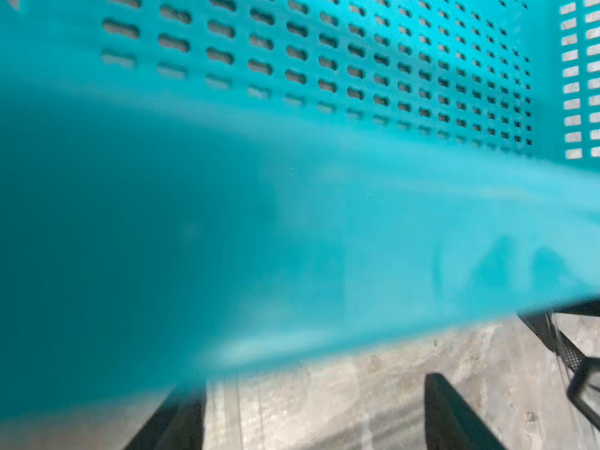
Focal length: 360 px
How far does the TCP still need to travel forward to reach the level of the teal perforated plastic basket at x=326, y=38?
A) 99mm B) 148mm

A

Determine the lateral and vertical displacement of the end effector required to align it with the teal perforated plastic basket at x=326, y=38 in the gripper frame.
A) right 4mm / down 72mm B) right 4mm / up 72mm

B

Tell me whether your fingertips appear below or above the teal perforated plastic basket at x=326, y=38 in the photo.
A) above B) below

B

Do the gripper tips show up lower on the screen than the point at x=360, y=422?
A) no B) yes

A

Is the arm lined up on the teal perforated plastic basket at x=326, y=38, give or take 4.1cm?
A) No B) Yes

A

